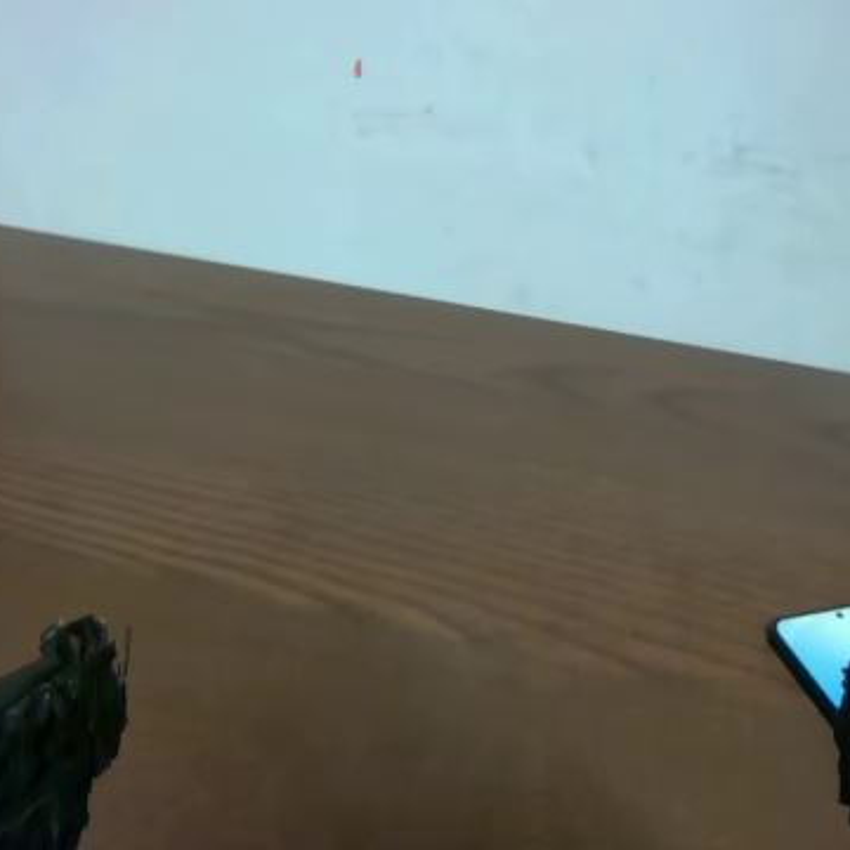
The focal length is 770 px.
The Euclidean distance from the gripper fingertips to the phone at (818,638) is 28.9 centimeters.
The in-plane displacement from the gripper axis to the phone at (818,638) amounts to 14.9 centimeters right and 15.9 centimeters down.
